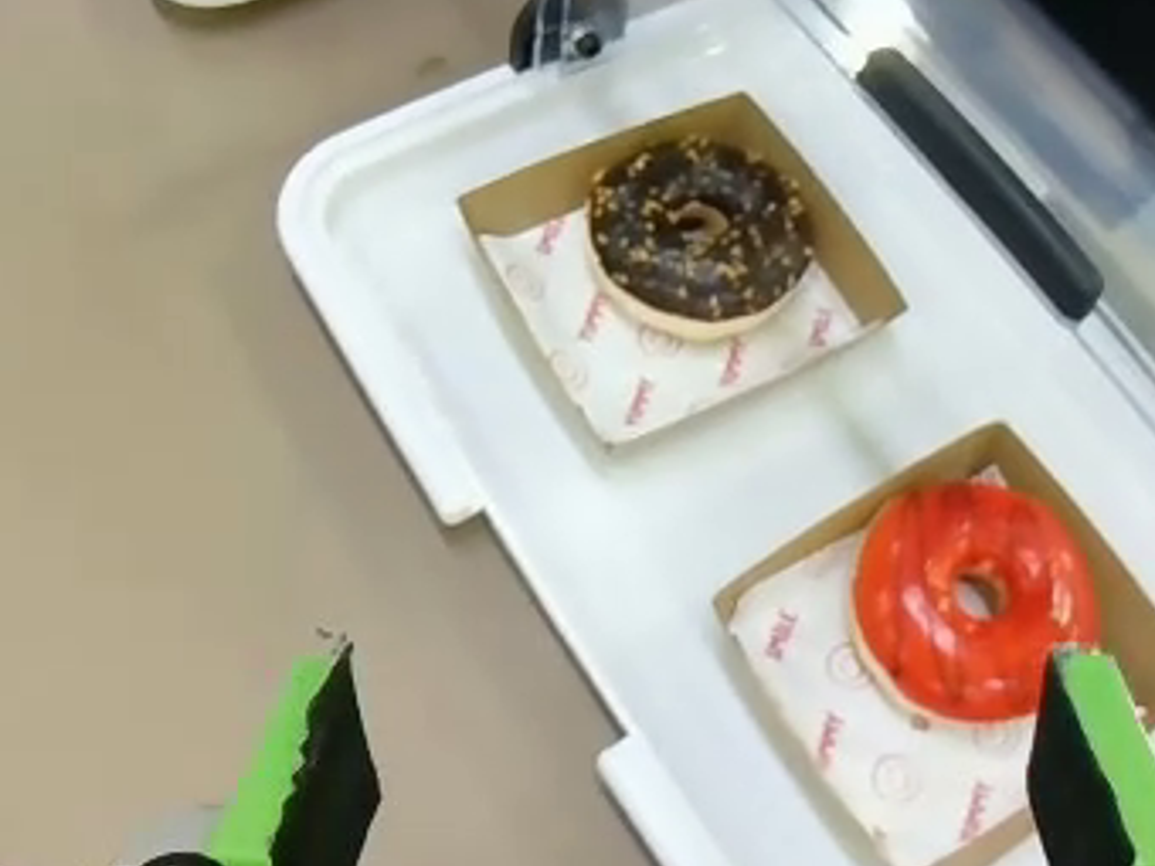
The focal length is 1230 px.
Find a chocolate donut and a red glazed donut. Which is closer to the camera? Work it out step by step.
Chocolate donut: pixel (698, 229), depth ~ 50.3 cm
Red glazed donut: pixel (969, 579), depth ~ 44.3 cm
Compare the depths: 44.3 < 50.3
Answer: red glazed donut
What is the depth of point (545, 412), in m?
0.479
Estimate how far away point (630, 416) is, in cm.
48.1
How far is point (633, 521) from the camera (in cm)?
46.0
